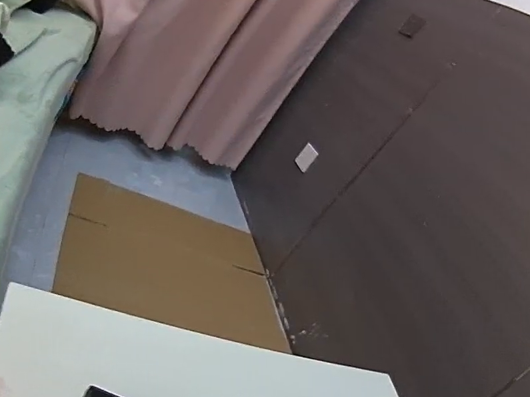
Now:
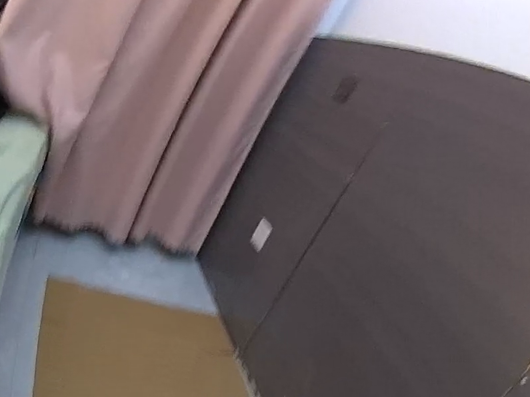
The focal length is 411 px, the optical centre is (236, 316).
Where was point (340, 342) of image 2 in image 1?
[383, 273]
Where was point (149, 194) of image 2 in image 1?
[192, 103]
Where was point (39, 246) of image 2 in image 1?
[71, 143]
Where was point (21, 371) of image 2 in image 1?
[41, 265]
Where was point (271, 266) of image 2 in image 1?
[313, 190]
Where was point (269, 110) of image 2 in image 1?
[326, 37]
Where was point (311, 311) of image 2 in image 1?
[354, 238]
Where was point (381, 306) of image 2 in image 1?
[431, 242]
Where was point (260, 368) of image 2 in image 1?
[291, 292]
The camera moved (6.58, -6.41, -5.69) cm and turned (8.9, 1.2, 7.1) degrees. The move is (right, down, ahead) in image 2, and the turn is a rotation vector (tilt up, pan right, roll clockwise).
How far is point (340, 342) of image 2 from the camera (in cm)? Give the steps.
Match in image 1: (383, 273)
Lens distortion: too large to triangulate
Depth: about 103.1 cm
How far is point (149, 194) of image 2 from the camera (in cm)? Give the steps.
Match in image 1: (192, 103)
Lens distortion: too large to triangulate
Depth: about 154.9 cm
